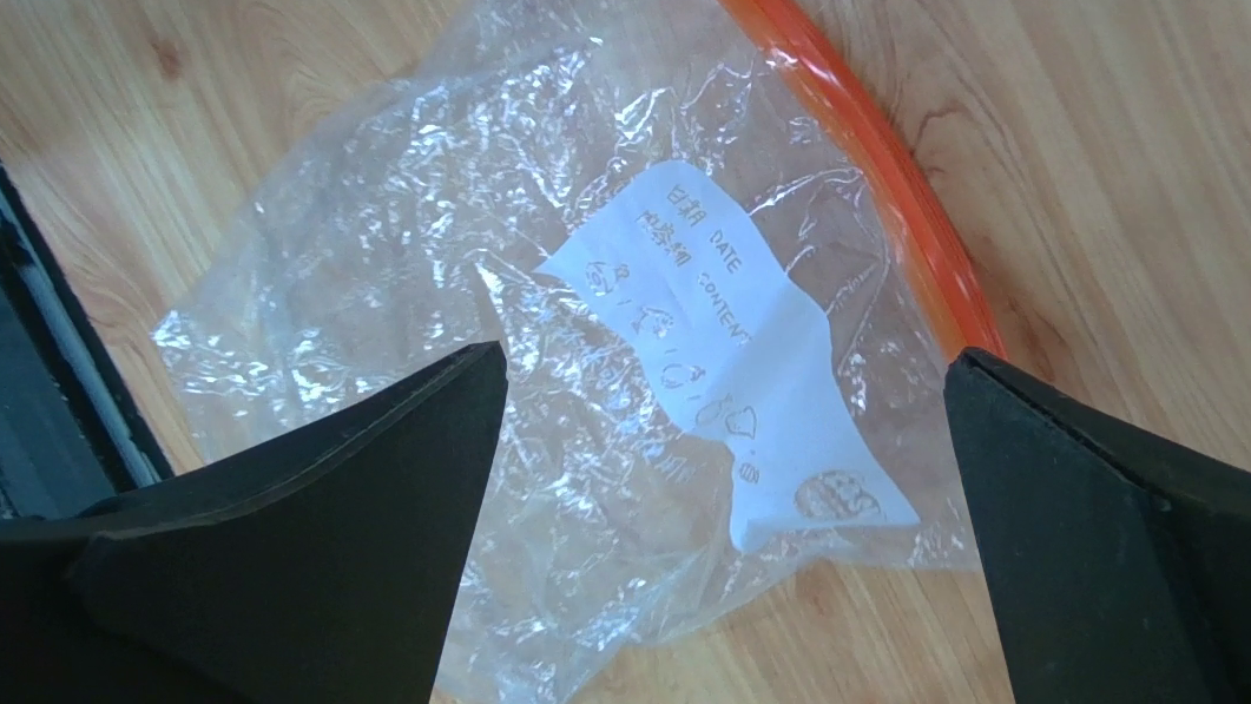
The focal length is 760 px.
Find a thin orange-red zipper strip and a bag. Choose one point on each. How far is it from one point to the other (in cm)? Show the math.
Thin orange-red zipper strip: at (761, 6), depth ≈ 22.4 cm
Bag: at (624, 195), depth ≈ 20.4 cm
Difference across the image ≈ 6.9 cm
Depth difference = 22.4 − 20.4 = 2.0 cm
Straight-line distance = √(difference across the image² + depth difference²) = √(6.9² + 2.0²) = 7.2 cm
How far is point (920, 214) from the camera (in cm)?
22.3
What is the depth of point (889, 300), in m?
0.241
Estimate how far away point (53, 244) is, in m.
0.344
